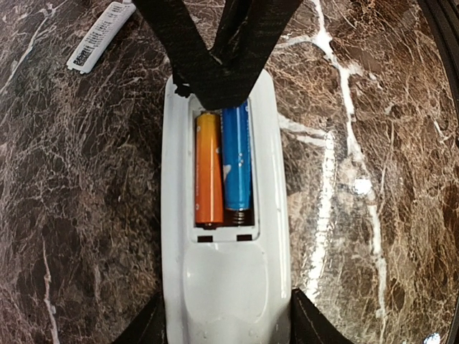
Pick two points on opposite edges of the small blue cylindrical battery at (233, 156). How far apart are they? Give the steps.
Physical span ≈ 1.0 cm
Edges: (222, 157), (250, 155)
Apparent span = √((250 − 222)² + (157 − 155)²) = 28 px
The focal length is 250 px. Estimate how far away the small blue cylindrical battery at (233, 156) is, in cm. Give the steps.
Distance from the camera = focal length × physical span ÷ apparent span = 250 × 1.0 ÷ 28 = 8.9 cm
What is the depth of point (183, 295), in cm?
7.9
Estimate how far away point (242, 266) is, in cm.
8.1
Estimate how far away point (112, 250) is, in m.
0.101
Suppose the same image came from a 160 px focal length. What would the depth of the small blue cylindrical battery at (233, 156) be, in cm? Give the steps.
Distance from the camera = focal length × physical span ÷ apparent span = 160 × 1.0 ÷ 28 = 5.7 cm
